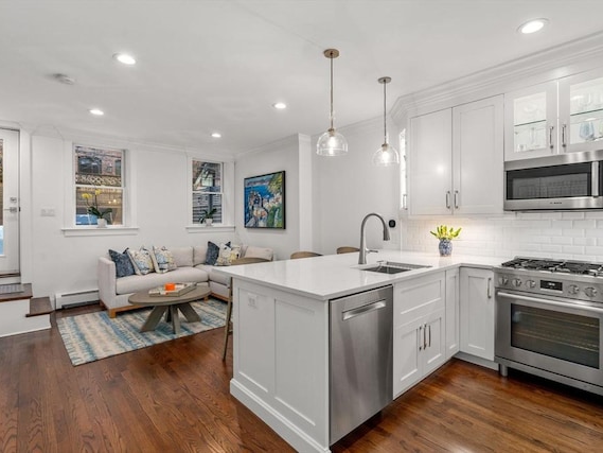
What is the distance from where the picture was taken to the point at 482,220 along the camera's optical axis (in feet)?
11.1

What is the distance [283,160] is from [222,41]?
317 centimetres

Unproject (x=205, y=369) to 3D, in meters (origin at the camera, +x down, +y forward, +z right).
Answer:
(1.26, 2.98, -0.85)

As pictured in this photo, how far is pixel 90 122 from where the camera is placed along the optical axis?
15.5ft

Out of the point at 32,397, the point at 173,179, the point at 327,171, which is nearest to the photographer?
the point at 32,397

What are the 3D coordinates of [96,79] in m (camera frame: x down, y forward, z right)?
(-1.39, 3.23, -1.92)

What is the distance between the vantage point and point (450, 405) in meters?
2.30

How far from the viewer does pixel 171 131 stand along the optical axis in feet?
16.8

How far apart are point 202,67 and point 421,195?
8.12 feet

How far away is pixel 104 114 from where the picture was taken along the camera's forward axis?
4325 mm

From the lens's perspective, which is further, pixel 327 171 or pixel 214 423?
pixel 327 171

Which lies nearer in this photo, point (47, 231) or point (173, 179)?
point (47, 231)

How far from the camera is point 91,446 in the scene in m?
2.02

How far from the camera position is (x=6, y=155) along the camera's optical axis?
4895 millimetres

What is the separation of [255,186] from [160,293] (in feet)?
9.40

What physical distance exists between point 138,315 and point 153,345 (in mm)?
1283

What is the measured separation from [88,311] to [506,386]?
5.24 metres

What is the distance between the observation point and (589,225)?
2.70 m

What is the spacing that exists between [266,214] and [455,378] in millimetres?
4119

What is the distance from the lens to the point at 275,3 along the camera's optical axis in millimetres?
2087

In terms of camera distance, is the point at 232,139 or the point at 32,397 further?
the point at 232,139

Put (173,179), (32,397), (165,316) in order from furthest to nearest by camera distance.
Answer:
(173,179) > (165,316) > (32,397)

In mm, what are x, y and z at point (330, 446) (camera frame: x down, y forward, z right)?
(1223, 1853, 162)
